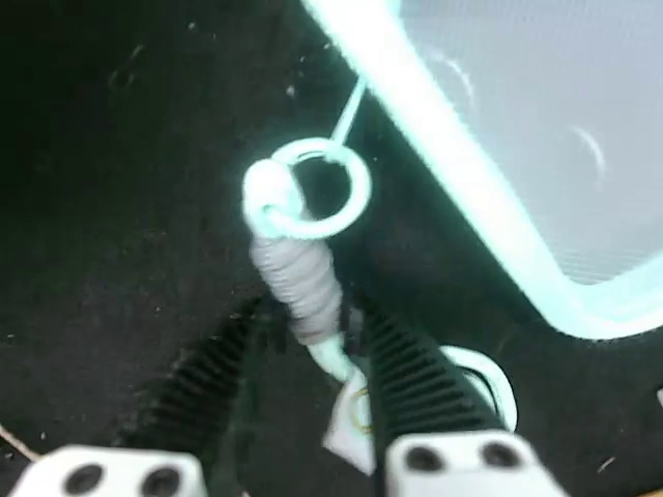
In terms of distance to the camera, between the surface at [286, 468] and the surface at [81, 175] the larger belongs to the surface at [286, 468].
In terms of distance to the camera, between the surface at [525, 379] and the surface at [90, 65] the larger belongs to the surface at [525, 379].
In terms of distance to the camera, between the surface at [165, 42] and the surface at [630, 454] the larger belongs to the surface at [630, 454].
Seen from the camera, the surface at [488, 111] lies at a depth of 0.122 meters.
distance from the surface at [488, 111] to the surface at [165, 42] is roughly 0.083 meters
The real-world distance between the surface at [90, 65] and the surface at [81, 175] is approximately 0.030 meters.
